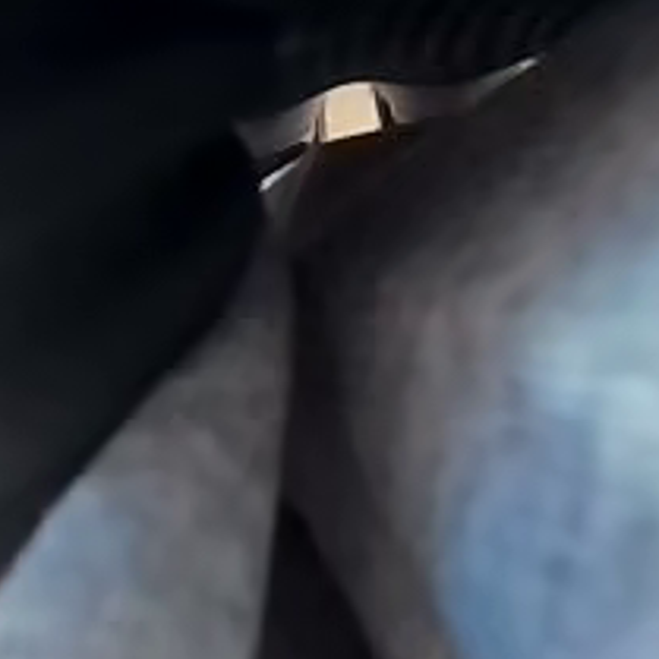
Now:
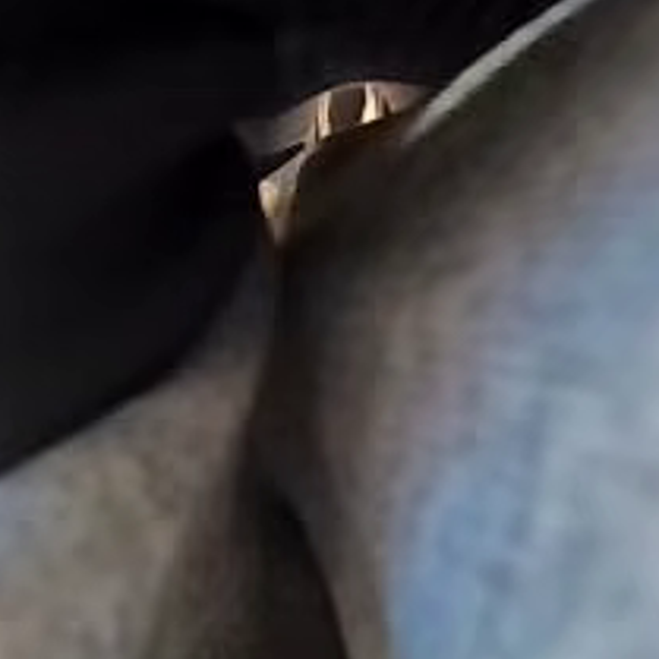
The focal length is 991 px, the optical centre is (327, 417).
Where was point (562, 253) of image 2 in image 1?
moved
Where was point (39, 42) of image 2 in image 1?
on the gripper
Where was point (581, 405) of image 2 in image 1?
moved
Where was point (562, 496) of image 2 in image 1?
moved
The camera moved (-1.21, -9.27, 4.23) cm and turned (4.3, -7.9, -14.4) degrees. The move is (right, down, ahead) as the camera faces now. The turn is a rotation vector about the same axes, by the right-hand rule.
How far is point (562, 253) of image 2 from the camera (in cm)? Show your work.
Same point in image 1: it moved, so can't triangulate
Depth by eye ≈ 6.8 cm
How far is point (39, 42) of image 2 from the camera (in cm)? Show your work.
Same point in image 1: it moves with the camera, so can't triangulate
Depth by eye ≈ 6.3 cm
